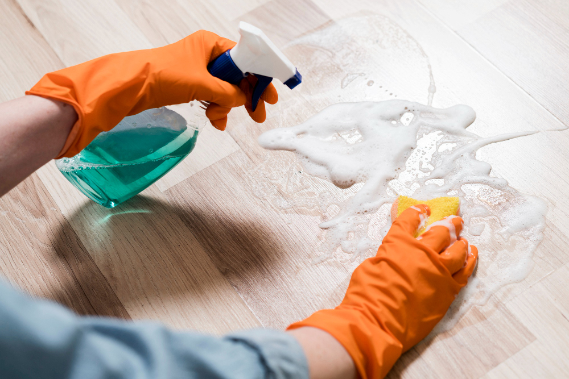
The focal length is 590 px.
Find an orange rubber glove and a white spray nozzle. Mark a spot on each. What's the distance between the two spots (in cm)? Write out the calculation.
Orange rubber glove: pixel (147, 86), depth ≈ 62.7 cm
White spray nozzle: pixel (260, 55), depth ≈ 59.6 cm
Offset across the image ≈ 12.5 cm
Depth offset = 62.7 − 59.6 = 3.1 cm
Straight-line distance = √(offset across the image² + depth offset²) = √(12.5² + 3.1²) = 12.9 cm
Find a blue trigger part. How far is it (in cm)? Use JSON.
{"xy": [259, 89], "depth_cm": 64.4}
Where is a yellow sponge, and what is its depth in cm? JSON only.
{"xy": [433, 204], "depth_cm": 69.0}
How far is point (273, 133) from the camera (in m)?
0.770
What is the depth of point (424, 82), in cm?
78.9
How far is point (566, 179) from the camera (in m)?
0.704
